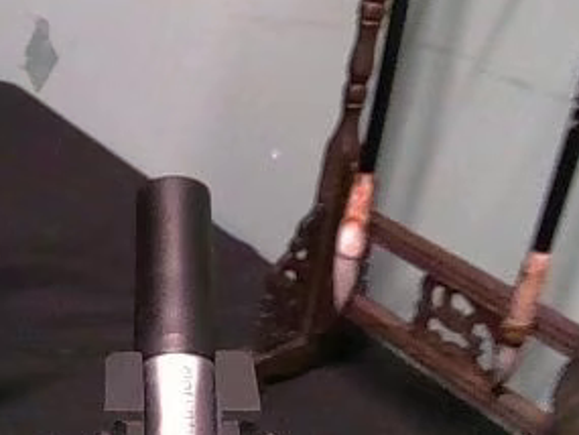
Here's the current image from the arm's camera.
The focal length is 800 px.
[request] Guess how far the black cap near (171,246) is from the lens.
A) 18 centimeters
B) 50 centimeters
C) 30 centimeters
[reply] A
[request] Work out how far the spot at (517,405) is from the camera's viewpoint.
A) 37 centimeters
B) 55 centimeters
C) 81 centimeters
[reply] A
[request] Is it the spot at (303,238) or the spot at (393,200) that's closer to the camera?
A) the spot at (393,200)
B) the spot at (303,238)
[reply] B
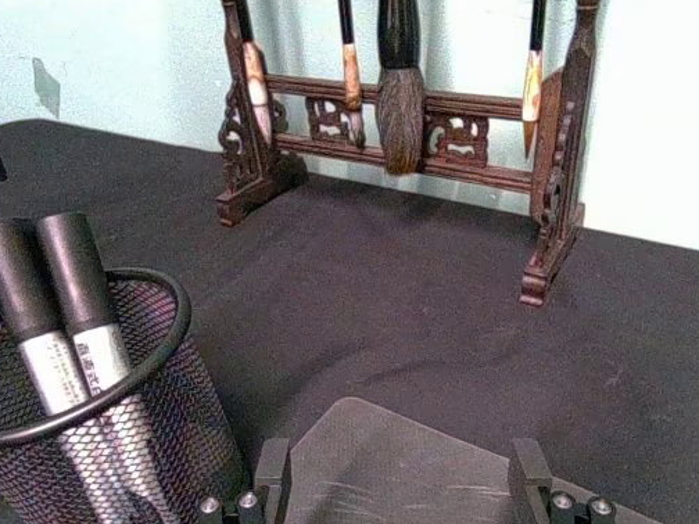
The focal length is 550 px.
[request] Guess how far the spot at (285,289) is from the lens.
A) 4 centimeters
B) 8 centimeters
C) 17 centimeters
D) 37 centimeters
[reply] D
[request] Work out how far the spot at (229,194) is from the camera's viewpoint.
A) 45 centimeters
B) 22 centimeters
C) 11 centimeters
[reply] A
[request] Is it the spot at (321,269) or the spot at (377,200) that's closer to the camera?
A) the spot at (377,200)
B) the spot at (321,269)
[reply] B
